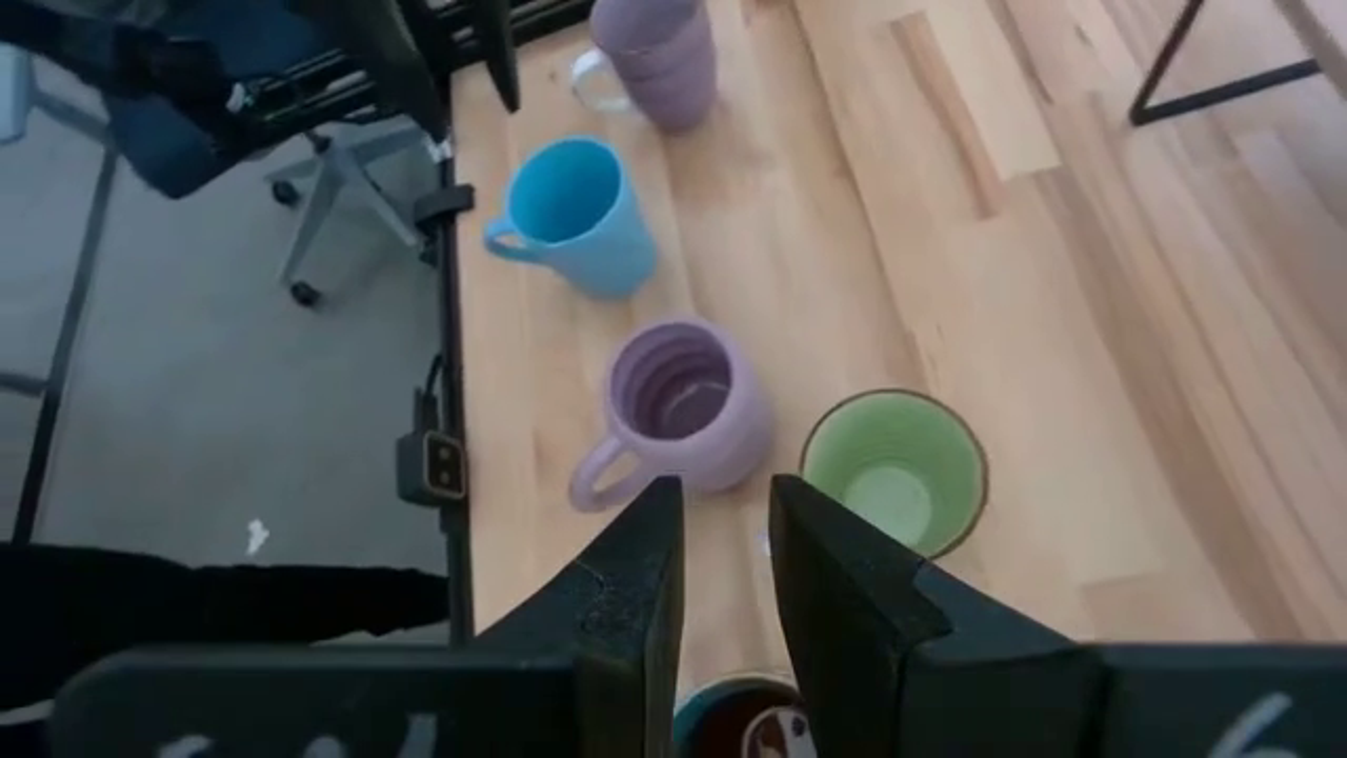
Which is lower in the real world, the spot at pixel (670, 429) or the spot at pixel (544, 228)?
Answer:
the spot at pixel (670, 429)
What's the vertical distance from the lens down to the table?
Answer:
17.6in
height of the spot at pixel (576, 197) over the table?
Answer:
2.5in
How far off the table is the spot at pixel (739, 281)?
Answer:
0.0in
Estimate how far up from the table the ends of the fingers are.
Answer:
13.4in
